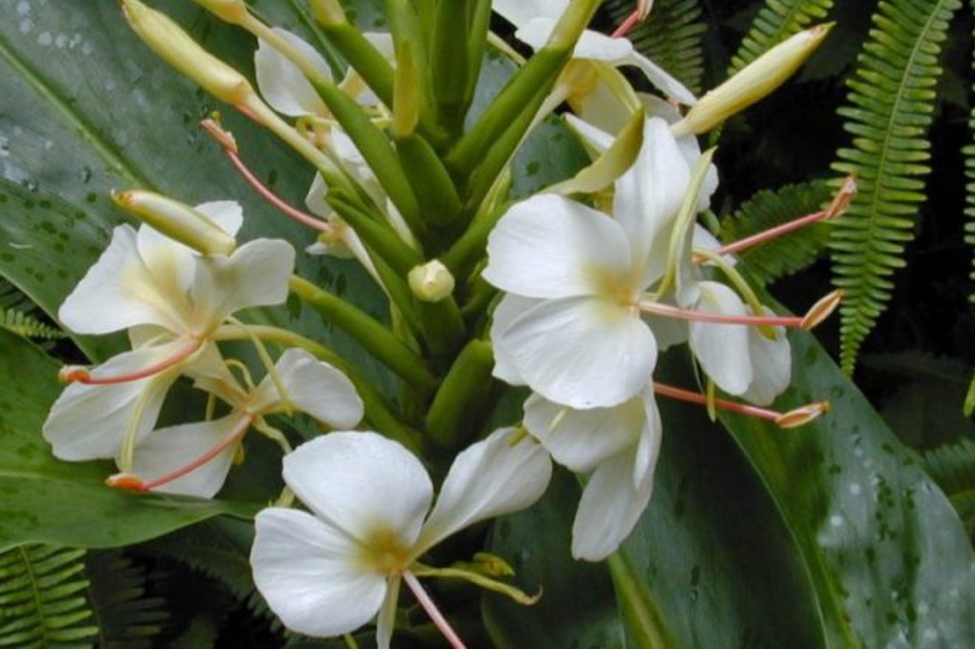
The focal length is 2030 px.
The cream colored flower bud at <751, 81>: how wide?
0.4 inches, roughly.
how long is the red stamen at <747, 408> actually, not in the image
That's around 1.8 inches.
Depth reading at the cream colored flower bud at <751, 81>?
The camera is 22.6 inches from the cream colored flower bud at <751, 81>.
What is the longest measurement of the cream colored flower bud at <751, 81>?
Around 2.1 inches, longest side.
